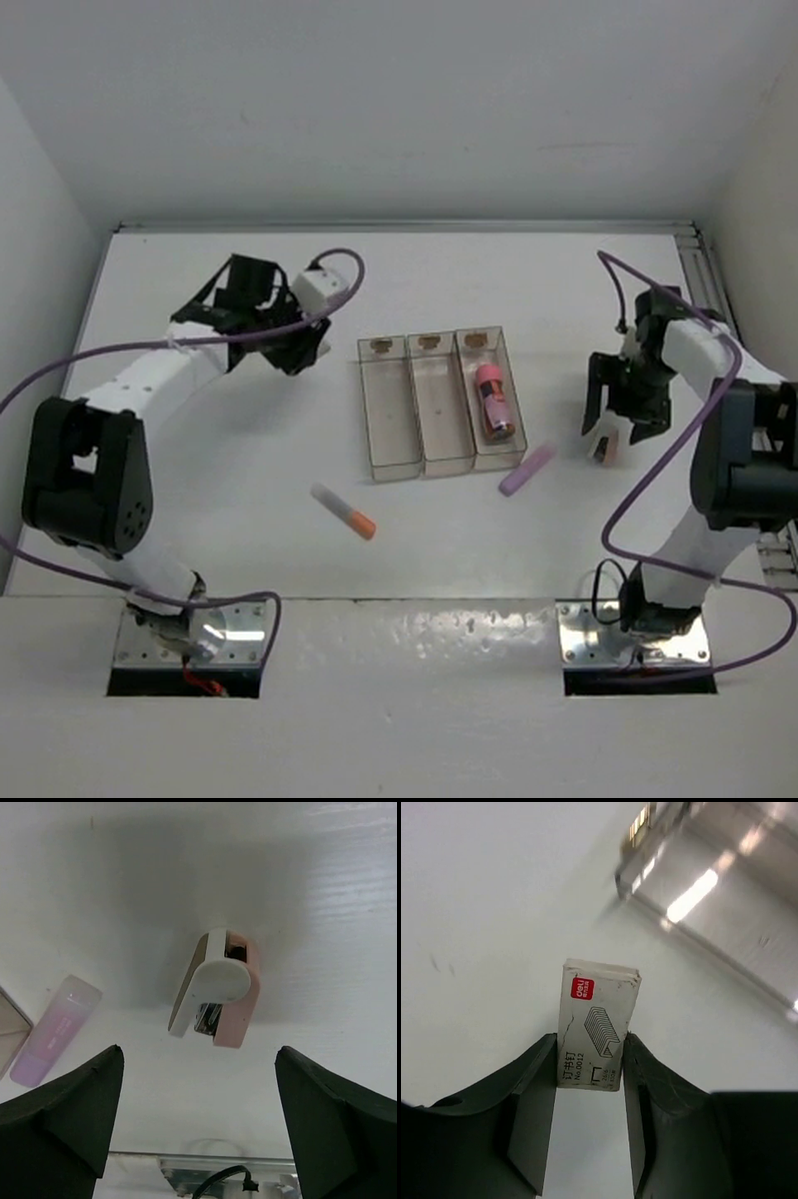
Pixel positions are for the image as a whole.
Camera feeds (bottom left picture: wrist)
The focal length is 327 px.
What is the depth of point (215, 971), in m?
0.140
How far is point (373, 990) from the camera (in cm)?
16.9
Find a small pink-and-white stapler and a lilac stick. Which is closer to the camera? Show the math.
Small pink-and-white stapler: at (215, 989), depth ~ 14.6 cm
Lilac stick: at (55, 1029), depth ~ 19.9 cm
Compare the depths: 14.6 < 19.9
Closer to the camera: small pink-and-white stapler
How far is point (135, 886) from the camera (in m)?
0.144
